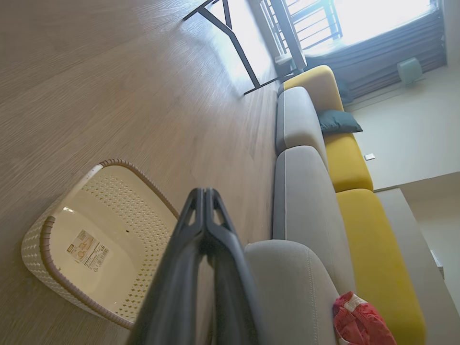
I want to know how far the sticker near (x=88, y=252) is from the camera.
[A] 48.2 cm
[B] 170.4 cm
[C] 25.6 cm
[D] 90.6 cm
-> [A] 48.2 cm
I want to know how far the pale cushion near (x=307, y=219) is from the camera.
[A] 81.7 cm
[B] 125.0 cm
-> [B] 125.0 cm
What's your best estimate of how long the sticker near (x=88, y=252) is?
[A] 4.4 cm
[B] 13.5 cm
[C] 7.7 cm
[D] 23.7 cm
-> [C] 7.7 cm
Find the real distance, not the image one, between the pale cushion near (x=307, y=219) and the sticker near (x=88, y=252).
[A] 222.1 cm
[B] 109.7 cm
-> [B] 109.7 cm
